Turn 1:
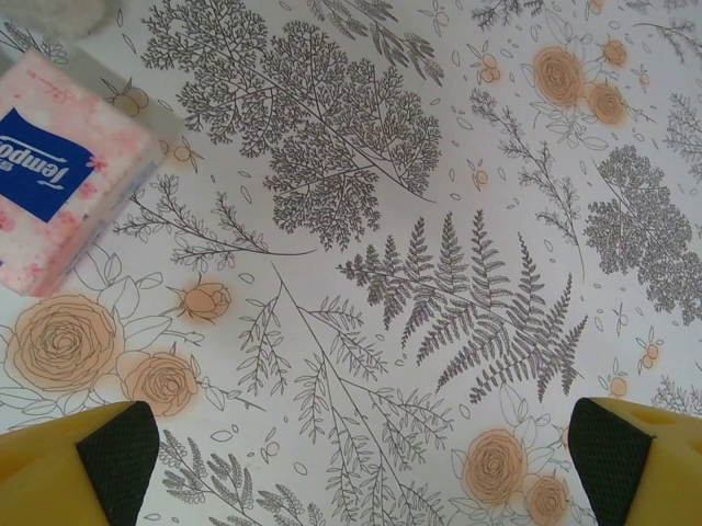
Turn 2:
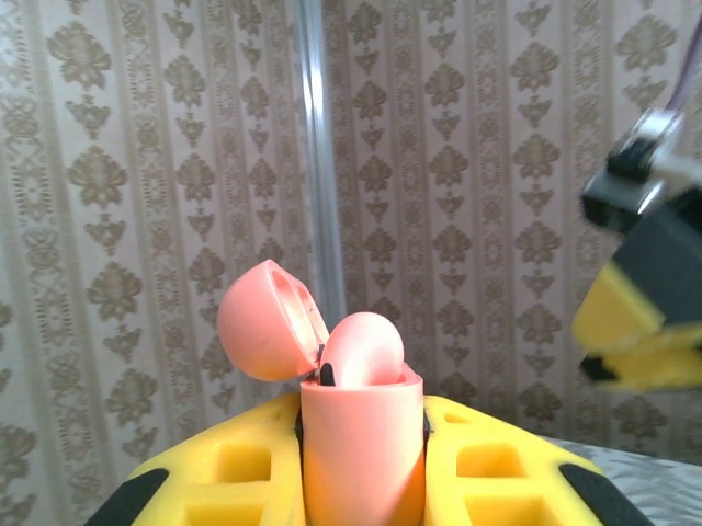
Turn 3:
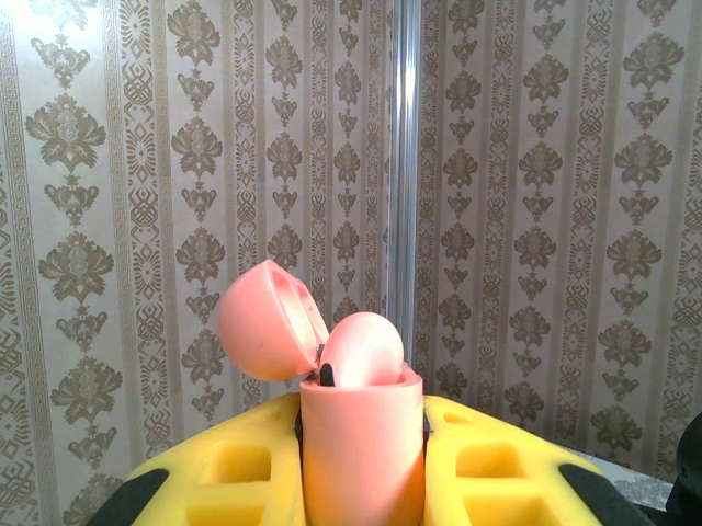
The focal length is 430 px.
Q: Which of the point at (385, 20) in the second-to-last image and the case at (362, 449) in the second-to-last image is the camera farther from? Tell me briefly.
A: The point at (385, 20) in the second-to-last image.
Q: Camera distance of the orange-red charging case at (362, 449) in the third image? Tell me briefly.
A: Approximately 6.8 cm.
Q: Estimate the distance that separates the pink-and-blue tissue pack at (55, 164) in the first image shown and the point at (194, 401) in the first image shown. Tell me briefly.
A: roughly 10.8 cm
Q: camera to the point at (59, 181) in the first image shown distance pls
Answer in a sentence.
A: The point at (59, 181) in the first image shown sits about 15.2 cm away.
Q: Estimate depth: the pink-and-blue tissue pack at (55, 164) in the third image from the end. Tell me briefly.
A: Around 15.2 cm.
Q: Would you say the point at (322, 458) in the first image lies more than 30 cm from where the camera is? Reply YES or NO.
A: NO
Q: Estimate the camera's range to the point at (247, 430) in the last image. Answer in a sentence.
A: That's 7.6 cm.
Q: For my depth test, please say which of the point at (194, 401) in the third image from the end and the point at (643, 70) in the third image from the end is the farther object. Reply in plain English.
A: The point at (643, 70) in the third image from the end.
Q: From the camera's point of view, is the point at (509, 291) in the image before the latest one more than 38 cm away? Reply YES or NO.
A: YES
